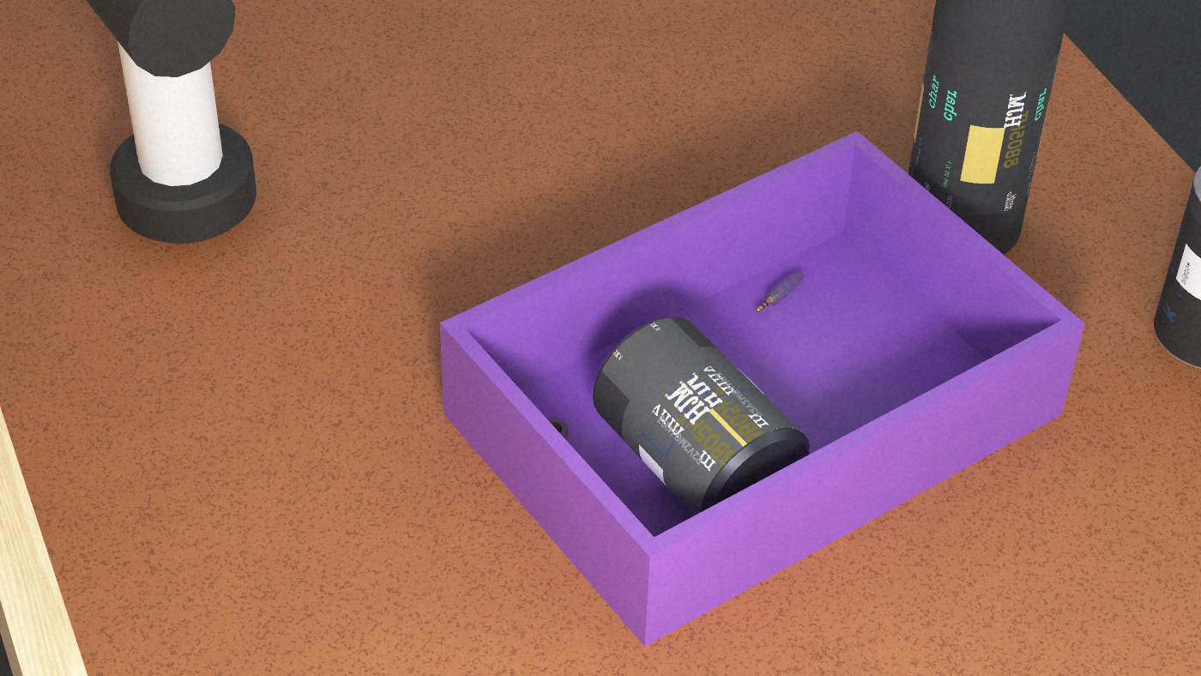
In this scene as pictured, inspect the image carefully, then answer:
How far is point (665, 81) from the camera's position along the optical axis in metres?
1.479

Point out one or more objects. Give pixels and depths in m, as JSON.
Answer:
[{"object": "can", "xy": [693, 413], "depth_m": 1.165}]

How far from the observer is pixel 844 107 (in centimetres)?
146.4

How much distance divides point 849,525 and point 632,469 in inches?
4.98

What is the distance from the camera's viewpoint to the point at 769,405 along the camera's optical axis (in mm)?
1175

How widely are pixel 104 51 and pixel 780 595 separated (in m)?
0.636

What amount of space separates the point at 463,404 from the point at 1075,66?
539mm

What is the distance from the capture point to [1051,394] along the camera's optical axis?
1.245m

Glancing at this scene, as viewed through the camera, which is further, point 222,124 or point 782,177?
point 222,124

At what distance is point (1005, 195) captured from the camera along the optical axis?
4.341 feet

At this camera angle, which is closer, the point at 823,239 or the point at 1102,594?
the point at 1102,594

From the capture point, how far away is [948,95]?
127.9 centimetres

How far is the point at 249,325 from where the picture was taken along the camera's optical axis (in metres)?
1.307

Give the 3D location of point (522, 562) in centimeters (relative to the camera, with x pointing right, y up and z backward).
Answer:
(-4.2, -12.2, -118.4)

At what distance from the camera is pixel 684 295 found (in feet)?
4.304

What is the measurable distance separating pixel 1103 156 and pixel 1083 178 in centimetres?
2.8

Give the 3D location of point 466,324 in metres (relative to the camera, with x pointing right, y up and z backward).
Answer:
(-0.075, 0.007, -1.206)

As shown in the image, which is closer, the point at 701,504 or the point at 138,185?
the point at 701,504
